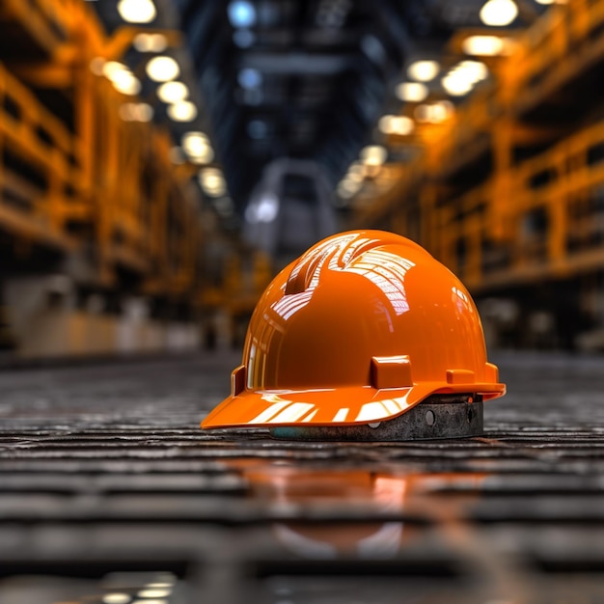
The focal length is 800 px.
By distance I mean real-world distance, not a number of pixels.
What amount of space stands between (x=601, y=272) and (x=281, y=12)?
11.5m

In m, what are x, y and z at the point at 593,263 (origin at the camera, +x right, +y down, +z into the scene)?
(3.13, -0.41, 8.59)

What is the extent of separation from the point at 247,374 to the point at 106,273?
27.9 feet

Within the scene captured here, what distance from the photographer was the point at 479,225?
464 inches

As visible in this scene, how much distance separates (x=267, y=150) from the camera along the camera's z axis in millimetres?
30562

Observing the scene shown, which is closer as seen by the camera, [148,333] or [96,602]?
[96,602]

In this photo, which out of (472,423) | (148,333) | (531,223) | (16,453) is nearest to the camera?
(16,453)

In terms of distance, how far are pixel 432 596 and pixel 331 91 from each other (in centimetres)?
2465

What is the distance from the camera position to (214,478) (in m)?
1.27

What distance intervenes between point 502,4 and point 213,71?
12412mm

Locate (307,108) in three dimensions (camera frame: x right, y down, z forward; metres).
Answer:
(0.17, -6.30, 26.08)

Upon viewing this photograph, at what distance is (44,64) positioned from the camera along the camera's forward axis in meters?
8.34

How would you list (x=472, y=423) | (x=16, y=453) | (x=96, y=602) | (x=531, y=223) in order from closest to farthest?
(x=96, y=602)
(x=16, y=453)
(x=472, y=423)
(x=531, y=223)

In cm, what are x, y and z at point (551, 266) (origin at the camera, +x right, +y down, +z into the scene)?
(302, -43, 969)

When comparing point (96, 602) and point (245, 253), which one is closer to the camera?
point (96, 602)

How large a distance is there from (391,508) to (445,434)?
2.72 feet

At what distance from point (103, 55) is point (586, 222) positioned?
6.06 meters

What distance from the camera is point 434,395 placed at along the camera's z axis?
182 cm

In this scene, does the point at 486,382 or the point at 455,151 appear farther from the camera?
the point at 455,151

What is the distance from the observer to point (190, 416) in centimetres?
262

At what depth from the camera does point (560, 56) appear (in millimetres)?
8969

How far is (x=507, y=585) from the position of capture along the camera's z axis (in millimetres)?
737

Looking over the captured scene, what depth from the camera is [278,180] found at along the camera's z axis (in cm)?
1752
